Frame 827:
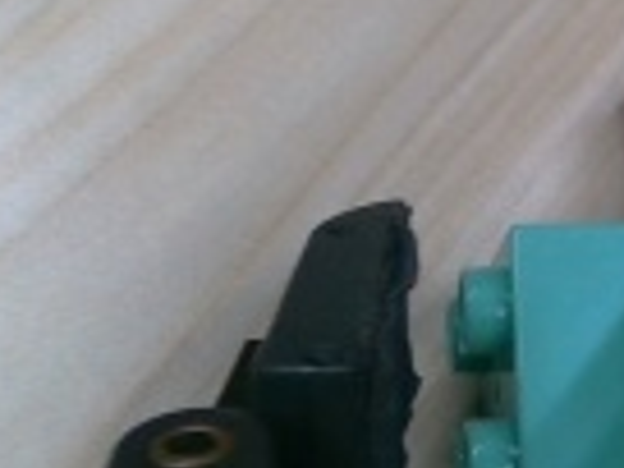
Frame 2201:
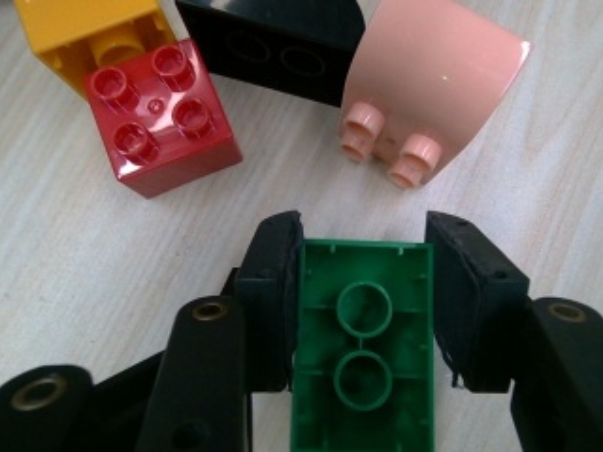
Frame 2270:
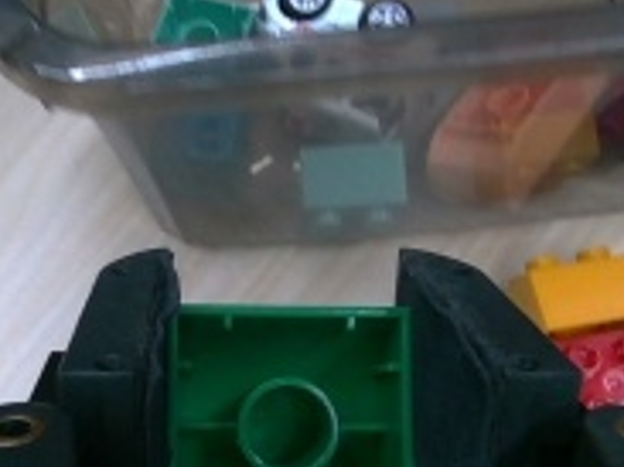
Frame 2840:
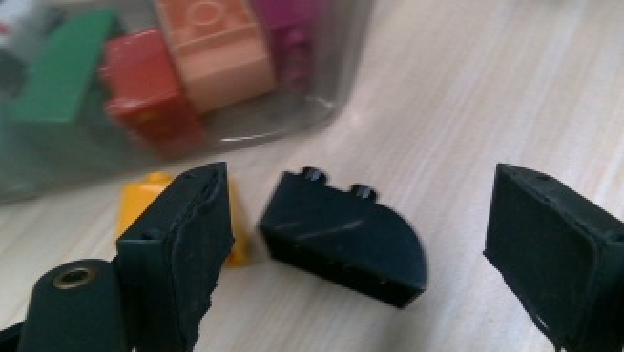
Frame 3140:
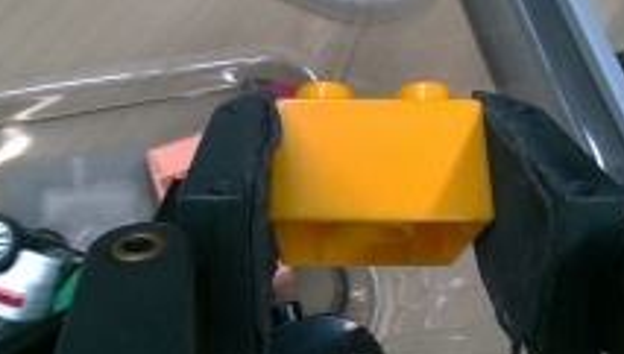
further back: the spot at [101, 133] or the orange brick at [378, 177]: the spot at [101, 133]
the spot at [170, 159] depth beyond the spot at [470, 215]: 12.4 centimetres
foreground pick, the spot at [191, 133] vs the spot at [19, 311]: the spot at [19, 311]
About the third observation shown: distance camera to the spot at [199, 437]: 8.7 centimetres
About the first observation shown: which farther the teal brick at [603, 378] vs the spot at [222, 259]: the spot at [222, 259]
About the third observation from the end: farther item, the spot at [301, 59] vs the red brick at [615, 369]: the red brick at [615, 369]
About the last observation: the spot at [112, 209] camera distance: 23.4 centimetres
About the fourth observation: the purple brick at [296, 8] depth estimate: 14.3 centimetres
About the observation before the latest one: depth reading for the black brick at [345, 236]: 11.4 centimetres
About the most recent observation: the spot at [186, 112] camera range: 25.0 centimetres
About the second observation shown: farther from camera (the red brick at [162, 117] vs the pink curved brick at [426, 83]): the red brick
